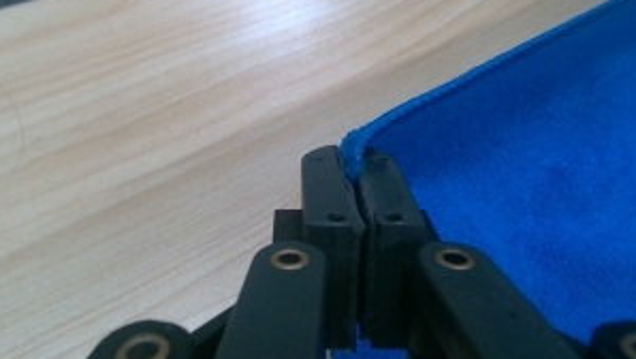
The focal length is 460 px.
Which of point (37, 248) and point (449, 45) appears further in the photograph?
point (449, 45)

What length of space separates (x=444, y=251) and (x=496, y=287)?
0.010 m

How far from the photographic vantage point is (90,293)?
16.5 centimetres

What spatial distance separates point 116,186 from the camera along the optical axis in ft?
0.616

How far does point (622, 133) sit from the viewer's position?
0.251m

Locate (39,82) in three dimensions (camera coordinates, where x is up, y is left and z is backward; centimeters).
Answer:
(4.5, 13.0, -20.8)

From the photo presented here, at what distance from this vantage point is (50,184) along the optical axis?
0.601ft

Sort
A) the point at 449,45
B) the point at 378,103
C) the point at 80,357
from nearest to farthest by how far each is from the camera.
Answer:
the point at 80,357
the point at 378,103
the point at 449,45

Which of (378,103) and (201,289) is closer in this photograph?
(201,289)

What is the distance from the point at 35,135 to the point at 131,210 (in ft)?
0.188

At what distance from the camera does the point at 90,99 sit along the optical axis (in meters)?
0.208

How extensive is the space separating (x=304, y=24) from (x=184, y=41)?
6.7 cm

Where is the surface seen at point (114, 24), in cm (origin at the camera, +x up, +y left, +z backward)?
(8.1, 10.7, -23.3)

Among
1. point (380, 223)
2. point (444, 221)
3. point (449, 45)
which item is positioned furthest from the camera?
point (449, 45)

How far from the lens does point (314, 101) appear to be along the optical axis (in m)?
0.228

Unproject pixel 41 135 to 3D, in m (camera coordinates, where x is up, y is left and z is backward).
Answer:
(0.019, 0.120, -0.194)

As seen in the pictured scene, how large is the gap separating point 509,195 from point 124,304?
17.0cm

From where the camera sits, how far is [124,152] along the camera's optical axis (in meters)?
0.196

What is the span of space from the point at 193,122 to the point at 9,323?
0.105 meters

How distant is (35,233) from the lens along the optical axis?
172 millimetres

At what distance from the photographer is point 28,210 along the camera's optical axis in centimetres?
17.6

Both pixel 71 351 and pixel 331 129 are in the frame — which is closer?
pixel 71 351

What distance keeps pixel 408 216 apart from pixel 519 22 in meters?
0.254
